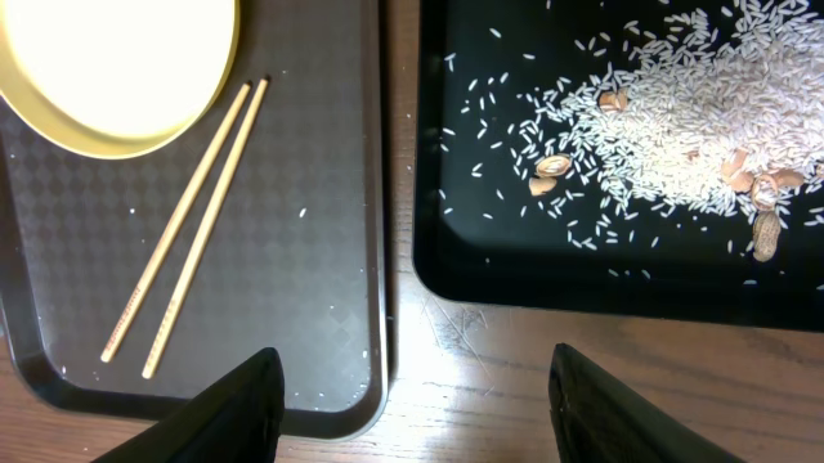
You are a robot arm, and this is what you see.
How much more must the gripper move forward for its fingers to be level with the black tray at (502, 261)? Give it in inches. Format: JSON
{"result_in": 6.1}
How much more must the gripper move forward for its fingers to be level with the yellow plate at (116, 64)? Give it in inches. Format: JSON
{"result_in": 8.7}
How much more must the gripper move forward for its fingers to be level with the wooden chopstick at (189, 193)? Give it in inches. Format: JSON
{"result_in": 7.7}
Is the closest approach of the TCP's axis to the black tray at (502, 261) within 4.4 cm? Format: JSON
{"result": false}
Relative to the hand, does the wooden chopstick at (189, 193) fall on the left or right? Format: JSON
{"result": "left"}
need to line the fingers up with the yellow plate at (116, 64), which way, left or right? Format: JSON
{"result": "left"}
